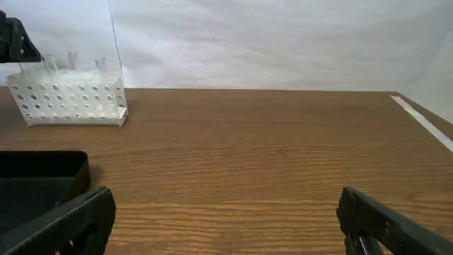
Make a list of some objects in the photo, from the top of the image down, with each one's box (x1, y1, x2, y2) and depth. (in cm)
- clear glass test tube: [68, 51, 79, 71], 55.3 cm
- clear glass test tube: [95, 58, 107, 74], 55.4 cm
- white perforated basket: [7, 70, 128, 126], 41.9 cm
- black plastic bin: [0, 151, 90, 234], 31.3 cm

